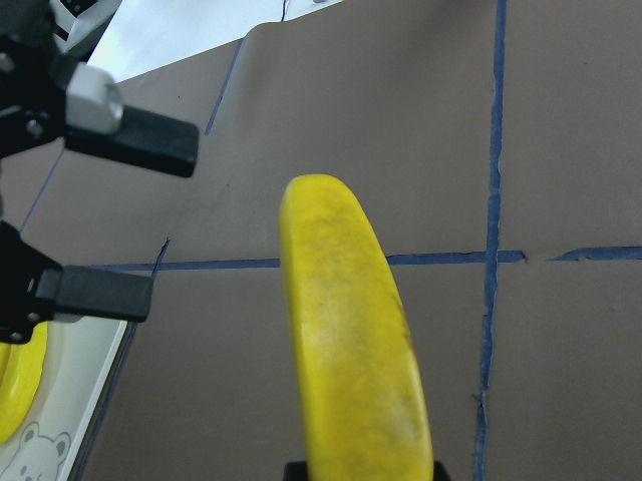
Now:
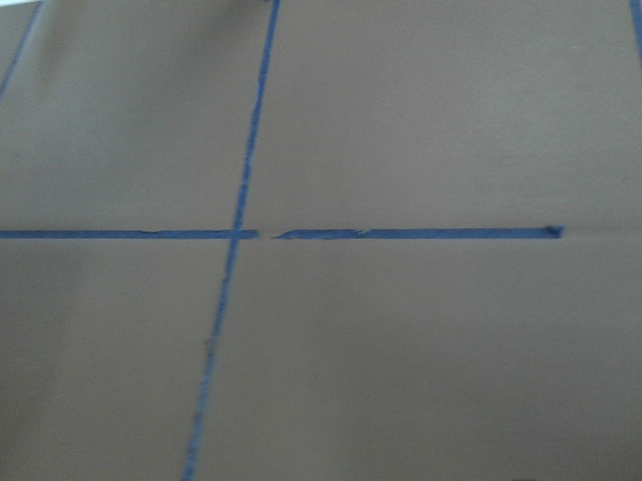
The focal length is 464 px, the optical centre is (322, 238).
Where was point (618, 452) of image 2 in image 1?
out of view
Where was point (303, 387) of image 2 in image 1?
[638, 476]
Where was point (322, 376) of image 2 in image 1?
out of view
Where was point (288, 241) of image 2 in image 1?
[573, 263]
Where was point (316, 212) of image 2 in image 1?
[611, 224]
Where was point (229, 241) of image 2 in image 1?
[485, 264]
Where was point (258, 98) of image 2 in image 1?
[497, 93]
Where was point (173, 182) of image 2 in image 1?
[399, 200]
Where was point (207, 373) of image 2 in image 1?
[476, 440]
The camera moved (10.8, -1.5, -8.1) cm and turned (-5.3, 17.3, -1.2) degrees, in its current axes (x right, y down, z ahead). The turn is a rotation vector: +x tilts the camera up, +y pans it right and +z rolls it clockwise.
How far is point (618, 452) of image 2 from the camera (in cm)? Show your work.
In image 1: out of view, so can't triangulate
Estimated depth: about 33.4 cm
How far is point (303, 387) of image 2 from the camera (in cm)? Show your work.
In image 1: (638, 476)
Lens distortion: small
With the camera's turn undone = (638, 476) rotated by (5.3, -17.3, 1.2) degrees = (452, 401)
Parallax in x = 452 - 303 = 149 px
Pixels from centre = 452 - 322 = 130 px
Depth = (focal length * move right - pixels from centre * move ahead) / parallax = (464 * 10.8 - 130 * (-8.1)) / 149 = (5011.2 - (-1053)) / 149 = 6064.2 / 149 = 40.7 cm
